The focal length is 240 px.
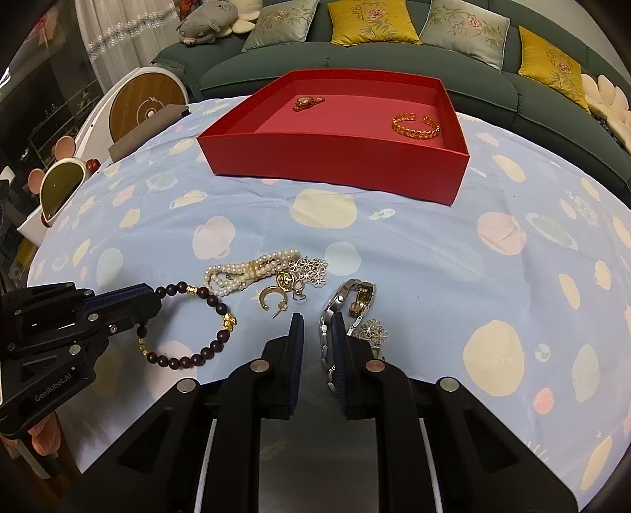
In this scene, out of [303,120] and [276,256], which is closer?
[276,256]

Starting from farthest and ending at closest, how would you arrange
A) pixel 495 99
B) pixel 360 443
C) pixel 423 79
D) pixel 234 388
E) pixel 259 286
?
pixel 495 99, pixel 423 79, pixel 259 286, pixel 360 443, pixel 234 388

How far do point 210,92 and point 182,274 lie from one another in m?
1.21

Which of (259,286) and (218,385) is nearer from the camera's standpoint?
(218,385)

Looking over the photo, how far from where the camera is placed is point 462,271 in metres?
0.14

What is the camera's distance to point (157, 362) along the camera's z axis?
12.7 centimetres

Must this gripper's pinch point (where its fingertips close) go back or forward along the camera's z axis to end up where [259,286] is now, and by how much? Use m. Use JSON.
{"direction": "forward", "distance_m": 0.025}

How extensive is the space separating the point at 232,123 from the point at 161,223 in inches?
5.34

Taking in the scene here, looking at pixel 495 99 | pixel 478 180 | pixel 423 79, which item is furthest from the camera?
pixel 495 99

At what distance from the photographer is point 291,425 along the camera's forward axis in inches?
4.12

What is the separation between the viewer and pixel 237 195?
0.689ft

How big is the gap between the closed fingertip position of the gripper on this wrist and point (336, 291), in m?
0.02

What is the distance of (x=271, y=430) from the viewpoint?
4.07 inches

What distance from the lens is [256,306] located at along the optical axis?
14.7cm

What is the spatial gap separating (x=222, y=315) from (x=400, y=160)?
160 mm

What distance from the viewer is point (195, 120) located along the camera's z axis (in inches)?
14.02

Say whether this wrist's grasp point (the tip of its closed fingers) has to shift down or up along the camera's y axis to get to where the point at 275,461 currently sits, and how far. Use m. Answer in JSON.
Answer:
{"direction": "down", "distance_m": 0.071}

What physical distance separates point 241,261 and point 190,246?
55 mm

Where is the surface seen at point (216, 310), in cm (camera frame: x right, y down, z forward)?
(-6.4, 3.6, 14.6)

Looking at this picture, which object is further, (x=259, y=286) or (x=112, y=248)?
(x=112, y=248)

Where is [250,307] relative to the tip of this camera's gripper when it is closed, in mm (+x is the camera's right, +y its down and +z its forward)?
(-42, -4, 18)

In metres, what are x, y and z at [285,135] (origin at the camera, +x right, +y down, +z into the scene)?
(-0.023, -0.092, 0.170)

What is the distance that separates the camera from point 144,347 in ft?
0.44

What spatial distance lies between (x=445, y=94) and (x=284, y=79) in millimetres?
235

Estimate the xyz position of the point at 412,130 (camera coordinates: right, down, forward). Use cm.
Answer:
(10.8, -13.9, 22.8)

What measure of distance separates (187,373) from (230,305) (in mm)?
55

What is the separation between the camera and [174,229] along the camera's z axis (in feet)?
0.65
